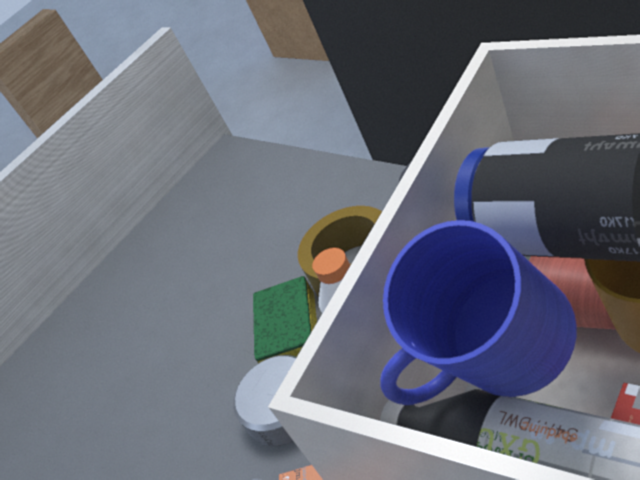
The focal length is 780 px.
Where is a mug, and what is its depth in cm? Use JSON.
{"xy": [466, 308], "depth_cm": 54.1}
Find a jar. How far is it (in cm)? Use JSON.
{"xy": [557, 195], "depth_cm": 50.9}
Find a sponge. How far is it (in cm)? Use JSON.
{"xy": [283, 319], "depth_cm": 81.3}
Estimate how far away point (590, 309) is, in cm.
65.2
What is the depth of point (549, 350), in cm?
46.6
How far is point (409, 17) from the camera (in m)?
1.16
